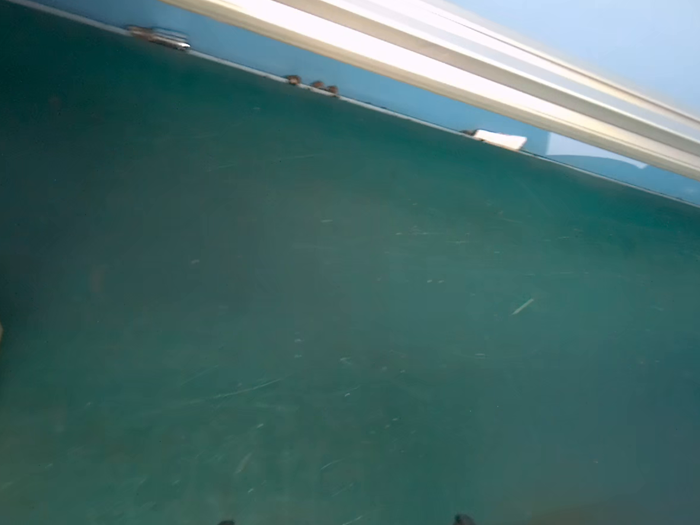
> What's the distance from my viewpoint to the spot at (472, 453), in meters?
about 0.248 m
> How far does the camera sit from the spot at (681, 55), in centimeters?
about 29.5 cm
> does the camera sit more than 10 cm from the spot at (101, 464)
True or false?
true
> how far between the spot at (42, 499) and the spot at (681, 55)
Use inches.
about 18.1 in
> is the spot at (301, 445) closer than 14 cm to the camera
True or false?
false
